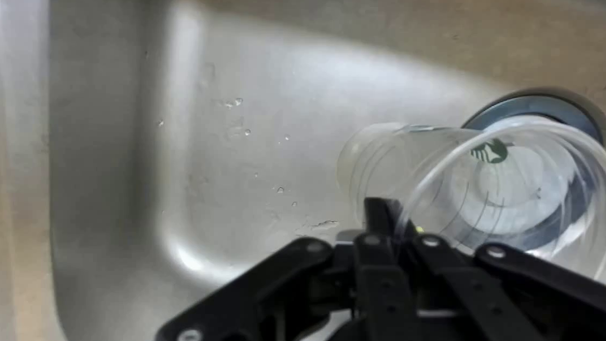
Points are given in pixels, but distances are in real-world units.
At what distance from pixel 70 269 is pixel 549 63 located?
42.9cm

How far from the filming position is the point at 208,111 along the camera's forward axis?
360mm

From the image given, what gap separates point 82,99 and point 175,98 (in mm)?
121

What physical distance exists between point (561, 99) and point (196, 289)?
0.412 metres

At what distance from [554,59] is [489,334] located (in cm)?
37.8

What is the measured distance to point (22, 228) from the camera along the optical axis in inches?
8.31

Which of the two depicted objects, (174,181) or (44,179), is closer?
(44,179)

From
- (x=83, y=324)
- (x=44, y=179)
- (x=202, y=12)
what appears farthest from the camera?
(x=202, y=12)

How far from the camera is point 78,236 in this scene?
25.9cm

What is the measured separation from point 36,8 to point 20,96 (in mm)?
41

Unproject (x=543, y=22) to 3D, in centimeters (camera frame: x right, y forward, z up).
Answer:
(21.5, 35.5, 13.3)

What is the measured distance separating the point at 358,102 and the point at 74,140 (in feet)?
0.768

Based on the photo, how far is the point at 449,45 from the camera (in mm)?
359

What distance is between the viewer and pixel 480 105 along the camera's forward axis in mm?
383

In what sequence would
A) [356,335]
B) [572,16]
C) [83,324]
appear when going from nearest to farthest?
[356,335] < [83,324] < [572,16]

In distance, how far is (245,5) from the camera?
333 millimetres

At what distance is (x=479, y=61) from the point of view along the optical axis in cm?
36.6

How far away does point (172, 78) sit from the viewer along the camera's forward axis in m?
0.342

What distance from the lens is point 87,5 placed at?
215mm

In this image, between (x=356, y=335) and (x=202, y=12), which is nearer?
(x=356, y=335)

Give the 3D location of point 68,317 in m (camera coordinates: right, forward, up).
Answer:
(-0.150, 0.254, -0.094)

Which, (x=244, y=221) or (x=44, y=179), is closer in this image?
(x=44, y=179)

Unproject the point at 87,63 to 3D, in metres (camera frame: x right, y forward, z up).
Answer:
(-0.121, 0.228, 0.060)
